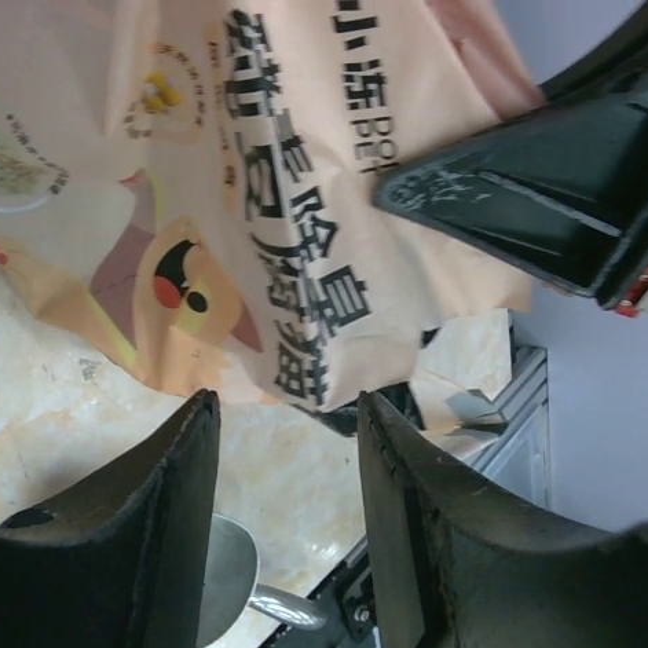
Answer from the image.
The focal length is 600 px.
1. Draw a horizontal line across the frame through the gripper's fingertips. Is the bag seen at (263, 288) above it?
yes
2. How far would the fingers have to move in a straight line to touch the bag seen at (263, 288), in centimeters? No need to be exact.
6
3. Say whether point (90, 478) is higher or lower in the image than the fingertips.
lower
